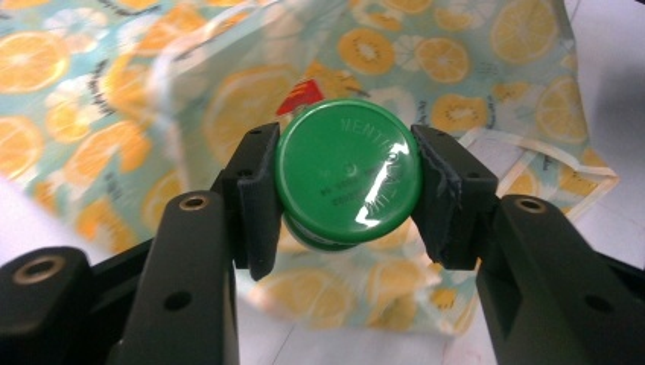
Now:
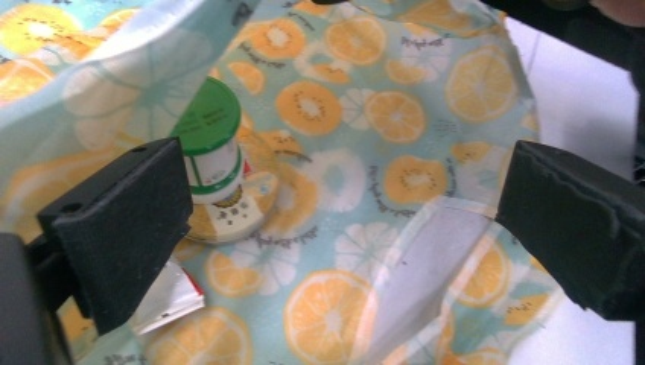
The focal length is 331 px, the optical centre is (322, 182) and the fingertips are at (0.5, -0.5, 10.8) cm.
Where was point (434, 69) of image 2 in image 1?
[480, 15]
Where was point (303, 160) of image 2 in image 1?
[362, 95]
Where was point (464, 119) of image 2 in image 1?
[506, 61]
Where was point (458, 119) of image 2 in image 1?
[500, 61]
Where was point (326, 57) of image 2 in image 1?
[379, 6]
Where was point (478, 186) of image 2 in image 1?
[515, 120]
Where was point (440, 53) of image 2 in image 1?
[487, 1]
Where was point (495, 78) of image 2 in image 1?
[538, 21]
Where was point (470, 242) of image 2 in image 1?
[505, 167]
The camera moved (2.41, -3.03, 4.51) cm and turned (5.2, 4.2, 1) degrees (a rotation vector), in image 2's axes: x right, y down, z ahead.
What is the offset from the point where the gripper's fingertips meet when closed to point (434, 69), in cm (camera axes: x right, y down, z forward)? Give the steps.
Match in image 1: (480, 15)
Lens distortion: small, but the parallax is too slight for a reliable depth
Depth ≈ 26.0 cm
Right of the camera = (x - centre x) * depth / focal length = (434 - 322) * 26.0 / 331 = 8.8 cm
Down from the camera = (y - centre y) * depth / focal length = (69 - 182) * 26.0 / 331 = -8.9 cm
From the fingertips = (right, down, depth) - fingertips = (8.8, -8.9, 26.0) - (0.5, -0.5, 10.8) = (8.3, -8.4, 15.2) cm
Would closing now pinch that exact spot? no
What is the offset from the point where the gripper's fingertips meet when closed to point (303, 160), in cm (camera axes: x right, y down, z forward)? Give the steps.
Match in image 1: (362, 95)
Lens distortion: small
Without the rotation = (362, 95) rotated by (-5.2, -4.2, -1) degrees = (336, 126)
Parallax in y = 126 - 160 = -34 px
Pixels from centre = 126 - 182 = -56 px
Depth = (focal length * move down - pixels from centre * move ahead) / parallax = (331 * (-3.03) - (-56) * 4.51) / (-34) = (-1002.93 - (-252.56)) / (-34) = -750.37 / (-34) = 22.1 cm
Right of the camera = (x - centre x) * depth / focal length = (303 - 322) * 22.1 / 331 = -1.3 cm
Down from the camera = (y - centre y) * depth / focal length = (160 - 182) * 22.1 / 331 = -1.5 cm
From the fingertips = (right, down, depth) - fingertips = (-1.3, -1.5, 22.1) - (0.5, -0.5, 10.8) = (-1.8, -1.0, 11.3) cm
Would closing now pinch that exact spot? no
